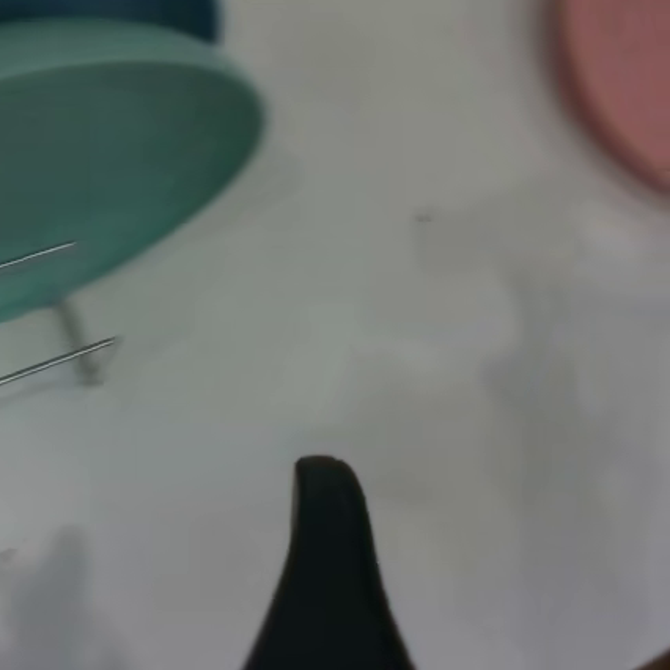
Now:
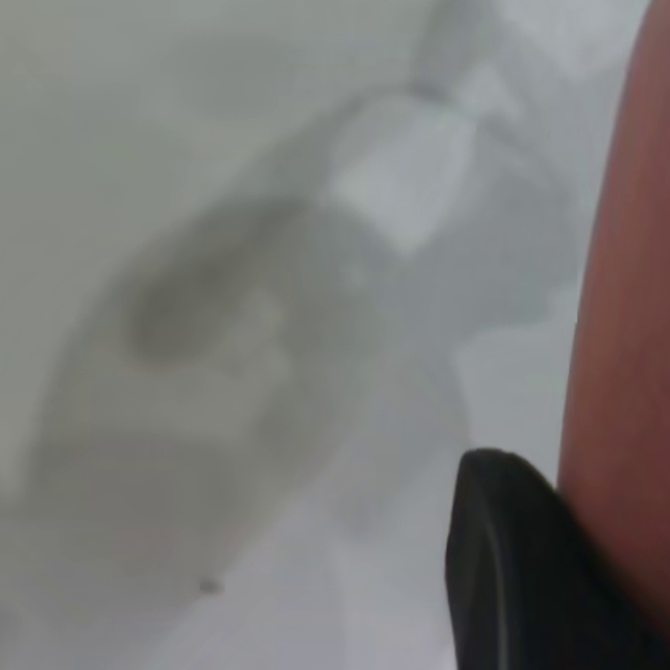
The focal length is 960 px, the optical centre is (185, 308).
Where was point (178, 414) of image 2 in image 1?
[426, 120]
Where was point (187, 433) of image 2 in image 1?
[428, 133]
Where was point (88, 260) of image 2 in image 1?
[400, 10]
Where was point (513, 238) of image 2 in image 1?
out of view
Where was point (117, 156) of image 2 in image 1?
out of view
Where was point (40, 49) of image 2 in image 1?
out of view
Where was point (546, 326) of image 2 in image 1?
out of view
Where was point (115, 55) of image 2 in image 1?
out of view
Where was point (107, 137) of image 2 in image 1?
out of view
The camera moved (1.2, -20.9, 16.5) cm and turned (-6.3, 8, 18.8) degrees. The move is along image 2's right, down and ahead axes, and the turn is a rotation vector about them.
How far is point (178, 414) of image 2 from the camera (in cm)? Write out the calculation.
In image 1: (426, 120)
Lens distortion: small
With the camera's turn undone = (426, 120) rotated by (6.3, -8, -18.8) degrees = (204, -33)
Parallax in y = -33 - 414 = -447 px
Pixels from centre = -33 - 308 = -341 px
Depth = (focal length * move down - pixels from centre * move ahead) / parallax = (960 * (-20.9) - (-341) * 16.5) / (-447) = (-20064 - (-5626.5)) / (-447) = -14437.5 / (-447) = 32.3 cm
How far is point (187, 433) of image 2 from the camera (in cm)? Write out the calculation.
In image 1: (428, 133)
Lens distortion: small
With the camera's turn undone = (428, 133) rotated by (6.3, -8, -18.8) degrees = (210, -21)
Parallax in y = -21 - 433 = -454 px
Pixels from centre = -21 - 308 = -329 px
Depth = (focal length * move down - pixels from centre * move ahead) / parallax = (960 * (-20.9) - (-329) * 16.5) / (-454) = (-20064 - (-5428.5)) / (-454) = -14635.5 / (-454) = 32.2 cm
